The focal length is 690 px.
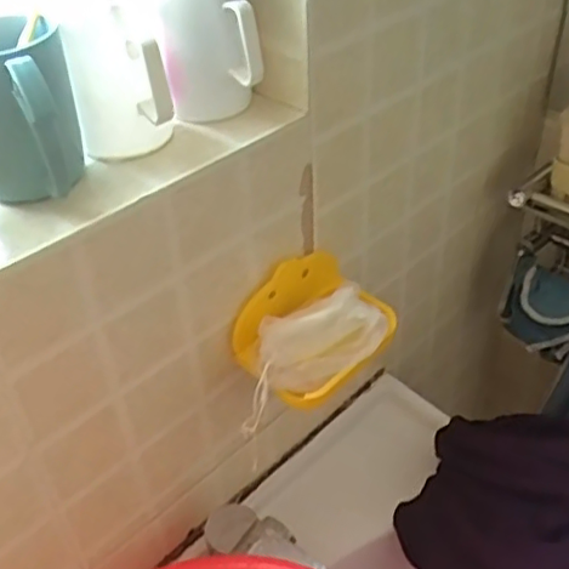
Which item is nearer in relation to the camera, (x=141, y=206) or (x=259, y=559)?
(x=141, y=206)

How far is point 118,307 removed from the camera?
508mm

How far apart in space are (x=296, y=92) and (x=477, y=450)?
0.382 m

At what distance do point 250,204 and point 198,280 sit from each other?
7.5 cm

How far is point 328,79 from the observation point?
1.829 ft

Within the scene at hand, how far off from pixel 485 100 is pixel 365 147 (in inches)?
7.94

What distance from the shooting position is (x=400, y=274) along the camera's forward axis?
0.780 metres

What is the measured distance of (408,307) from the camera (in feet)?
2.710

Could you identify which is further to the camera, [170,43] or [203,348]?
[203,348]

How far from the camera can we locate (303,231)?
62.3 cm

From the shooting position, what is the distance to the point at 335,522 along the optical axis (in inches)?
30.76

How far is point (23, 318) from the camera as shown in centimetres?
44.5

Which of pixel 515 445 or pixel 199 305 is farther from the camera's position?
pixel 515 445

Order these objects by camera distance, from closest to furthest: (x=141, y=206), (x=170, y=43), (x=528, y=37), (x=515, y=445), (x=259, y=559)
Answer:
(x=141, y=206) → (x=170, y=43) → (x=259, y=559) → (x=515, y=445) → (x=528, y=37)

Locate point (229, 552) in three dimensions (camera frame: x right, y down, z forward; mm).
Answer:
(-48, 237, 618)

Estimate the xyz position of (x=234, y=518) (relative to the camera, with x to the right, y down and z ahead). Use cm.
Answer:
(-4.6, 21.4, 63.9)

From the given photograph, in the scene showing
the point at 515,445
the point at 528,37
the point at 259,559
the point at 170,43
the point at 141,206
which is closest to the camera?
the point at 141,206

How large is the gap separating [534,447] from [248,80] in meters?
0.431

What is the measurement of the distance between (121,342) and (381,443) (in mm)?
395

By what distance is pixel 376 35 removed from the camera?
0.577 meters

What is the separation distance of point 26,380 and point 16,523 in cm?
12.7

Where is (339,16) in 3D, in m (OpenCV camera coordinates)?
(0.043, -0.209, 0.536)

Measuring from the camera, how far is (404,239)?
756mm
